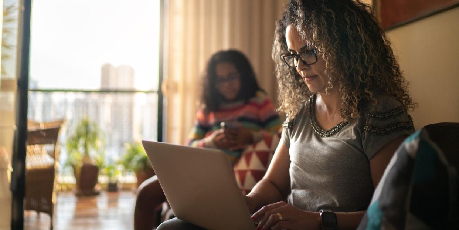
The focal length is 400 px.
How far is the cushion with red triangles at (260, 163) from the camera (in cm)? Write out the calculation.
Edge pixels: (279, 132), (242, 192)
Real size: about 33.9 cm
Size in the image = sqrt((279 - 242)^2 + (192 - 132)^2) = 70 px
Distance from the camera = focal length * real size / size in the image = 400 * 33.9 / 70 = 193.7 cm
